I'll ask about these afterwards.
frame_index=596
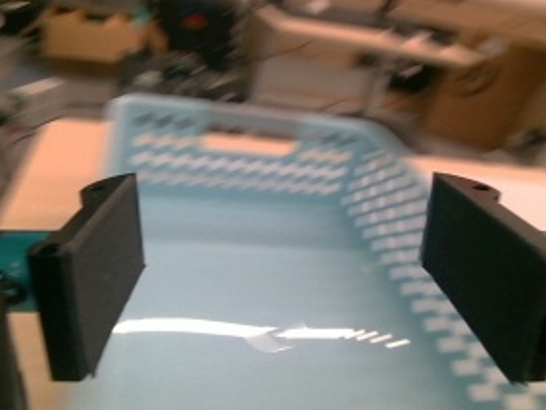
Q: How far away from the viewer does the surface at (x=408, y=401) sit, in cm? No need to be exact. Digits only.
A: 25
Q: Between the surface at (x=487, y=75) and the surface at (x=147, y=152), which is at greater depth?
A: surface at (x=487, y=75)
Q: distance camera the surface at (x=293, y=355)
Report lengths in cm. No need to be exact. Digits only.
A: 25
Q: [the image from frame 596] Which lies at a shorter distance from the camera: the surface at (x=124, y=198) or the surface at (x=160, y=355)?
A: surface at (x=124, y=198)
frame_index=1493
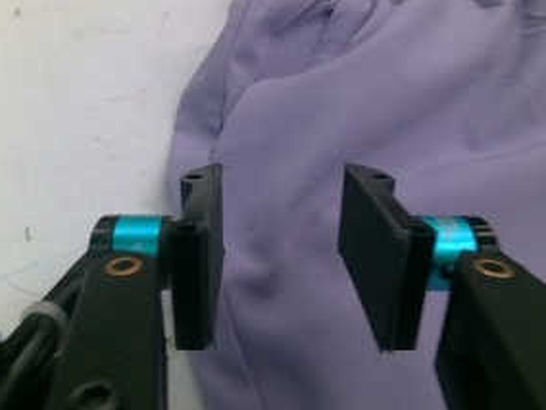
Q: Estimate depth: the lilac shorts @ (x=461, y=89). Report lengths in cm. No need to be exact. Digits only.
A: 18
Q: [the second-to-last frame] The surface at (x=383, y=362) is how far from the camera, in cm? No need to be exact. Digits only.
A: 27
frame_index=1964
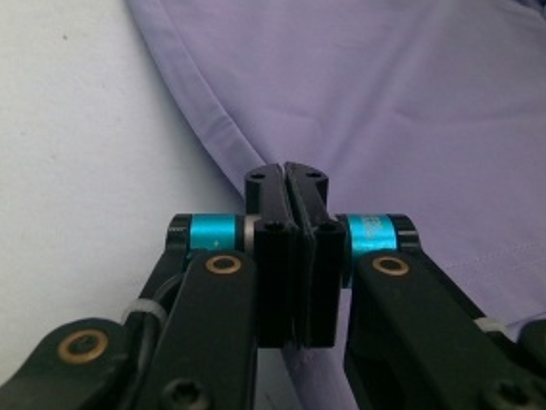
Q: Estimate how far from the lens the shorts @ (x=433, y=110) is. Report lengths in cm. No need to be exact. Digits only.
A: 19
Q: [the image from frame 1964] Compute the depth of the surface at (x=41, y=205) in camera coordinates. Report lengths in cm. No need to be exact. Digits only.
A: 13
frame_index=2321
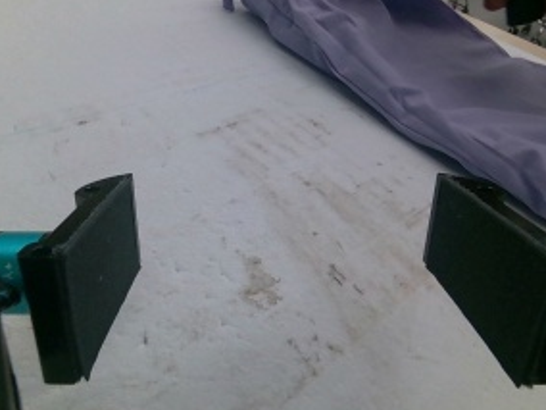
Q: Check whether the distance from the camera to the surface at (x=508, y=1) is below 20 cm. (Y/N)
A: N
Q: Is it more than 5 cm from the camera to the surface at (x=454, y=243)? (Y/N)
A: Y
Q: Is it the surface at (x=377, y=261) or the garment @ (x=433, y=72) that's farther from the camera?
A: garment @ (x=433, y=72)
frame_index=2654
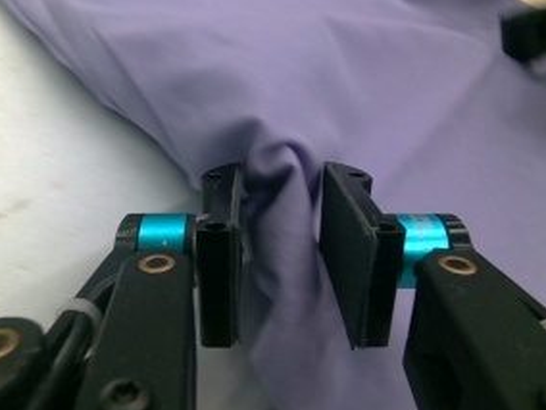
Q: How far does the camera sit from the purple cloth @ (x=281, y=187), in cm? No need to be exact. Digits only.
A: 10
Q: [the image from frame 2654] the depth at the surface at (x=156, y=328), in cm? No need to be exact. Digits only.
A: 5
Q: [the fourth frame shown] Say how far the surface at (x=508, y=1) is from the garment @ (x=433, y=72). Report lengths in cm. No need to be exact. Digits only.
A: 8
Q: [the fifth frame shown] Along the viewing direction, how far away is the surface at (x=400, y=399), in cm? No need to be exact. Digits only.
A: 9
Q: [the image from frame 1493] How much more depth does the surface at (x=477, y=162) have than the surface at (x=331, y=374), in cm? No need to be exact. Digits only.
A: 5
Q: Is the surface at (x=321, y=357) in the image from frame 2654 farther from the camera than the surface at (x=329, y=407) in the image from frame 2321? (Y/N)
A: N
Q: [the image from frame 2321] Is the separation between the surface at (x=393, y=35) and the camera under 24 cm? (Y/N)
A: N
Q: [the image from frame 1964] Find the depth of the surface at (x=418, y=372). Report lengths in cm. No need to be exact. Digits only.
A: 5
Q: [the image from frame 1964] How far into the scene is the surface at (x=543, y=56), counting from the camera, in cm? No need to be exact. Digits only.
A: 23
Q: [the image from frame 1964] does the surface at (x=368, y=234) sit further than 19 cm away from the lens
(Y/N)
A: N
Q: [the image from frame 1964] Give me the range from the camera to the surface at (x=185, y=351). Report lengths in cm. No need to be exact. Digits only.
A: 5
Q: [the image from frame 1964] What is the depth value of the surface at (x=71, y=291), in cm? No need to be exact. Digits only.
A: 11
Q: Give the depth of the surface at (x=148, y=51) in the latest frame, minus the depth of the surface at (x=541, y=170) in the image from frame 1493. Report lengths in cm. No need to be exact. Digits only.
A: -6
